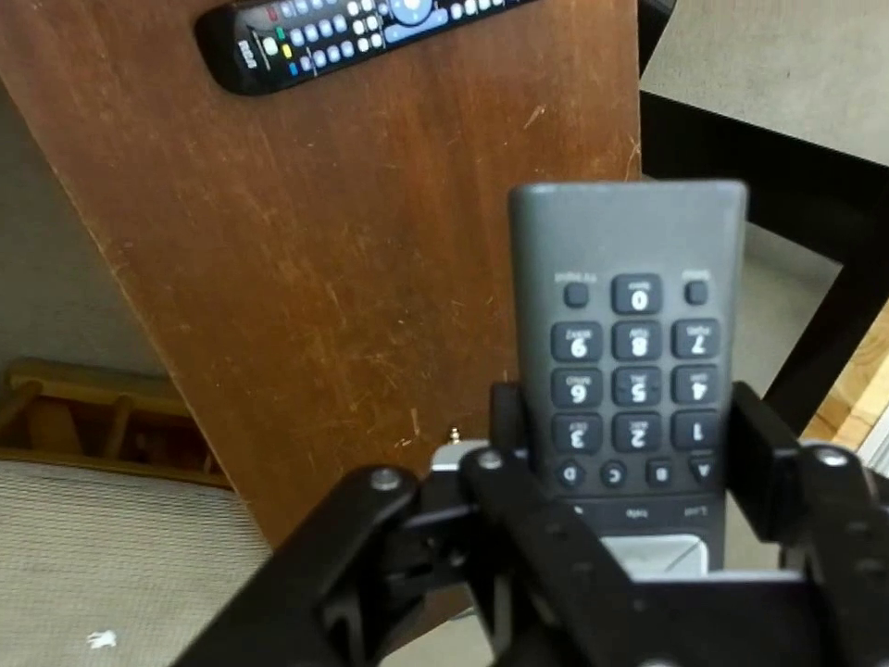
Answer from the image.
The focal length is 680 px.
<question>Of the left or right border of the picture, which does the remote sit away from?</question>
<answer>left</answer>
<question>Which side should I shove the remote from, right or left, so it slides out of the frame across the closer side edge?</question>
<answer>left</answer>
